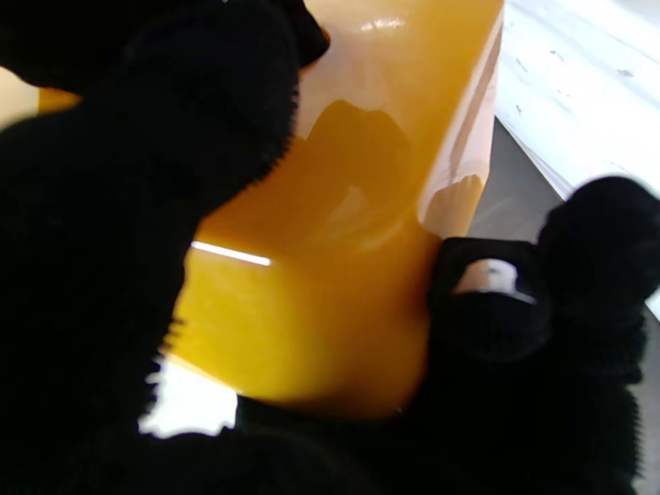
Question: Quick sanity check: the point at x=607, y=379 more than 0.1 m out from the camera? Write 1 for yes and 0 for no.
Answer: 0

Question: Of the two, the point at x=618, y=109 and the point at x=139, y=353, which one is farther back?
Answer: The point at x=618, y=109.

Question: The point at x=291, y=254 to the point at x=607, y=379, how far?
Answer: 0.07 m.

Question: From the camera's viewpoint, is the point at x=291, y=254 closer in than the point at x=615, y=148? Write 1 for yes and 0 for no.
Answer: 1

